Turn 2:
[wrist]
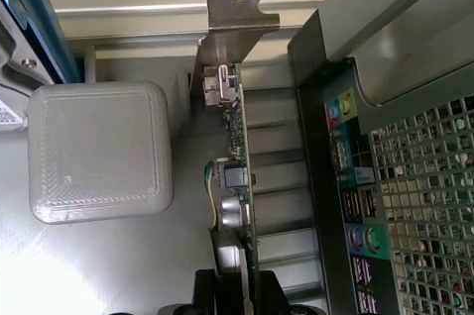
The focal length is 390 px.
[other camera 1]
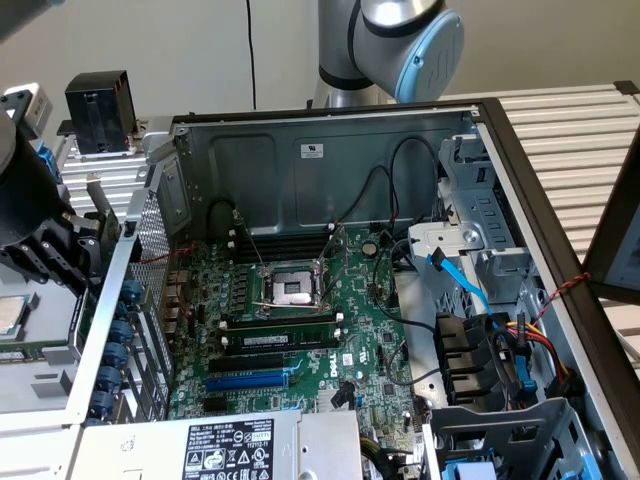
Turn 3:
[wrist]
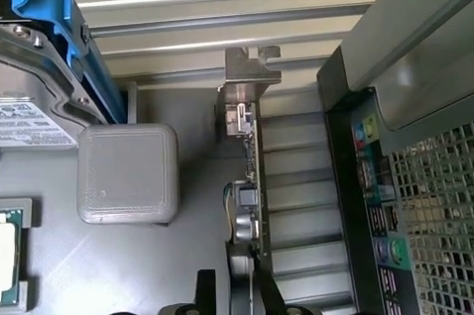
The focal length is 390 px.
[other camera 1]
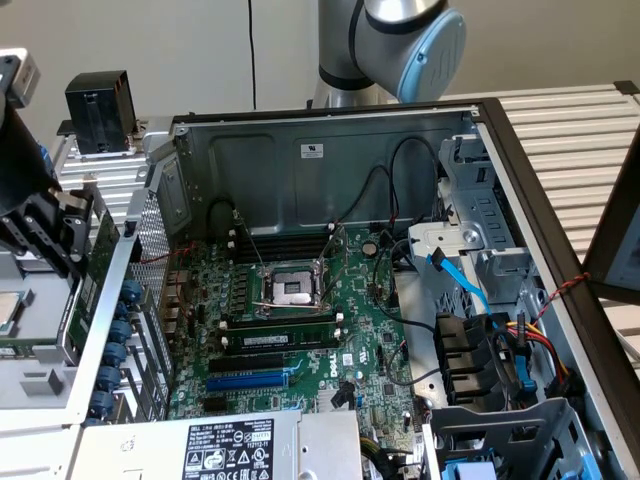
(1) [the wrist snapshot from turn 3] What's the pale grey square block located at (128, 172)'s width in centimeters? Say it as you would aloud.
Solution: Three centimetres
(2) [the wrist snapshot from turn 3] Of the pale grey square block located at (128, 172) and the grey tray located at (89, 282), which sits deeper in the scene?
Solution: The grey tray
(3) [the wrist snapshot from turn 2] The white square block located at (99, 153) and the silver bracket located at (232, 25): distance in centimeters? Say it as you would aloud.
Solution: Five centimetres
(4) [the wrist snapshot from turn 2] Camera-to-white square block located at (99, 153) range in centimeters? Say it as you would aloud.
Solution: Eight centimetres
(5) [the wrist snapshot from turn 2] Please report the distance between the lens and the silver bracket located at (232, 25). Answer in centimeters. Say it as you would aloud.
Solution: Eleven centimetres
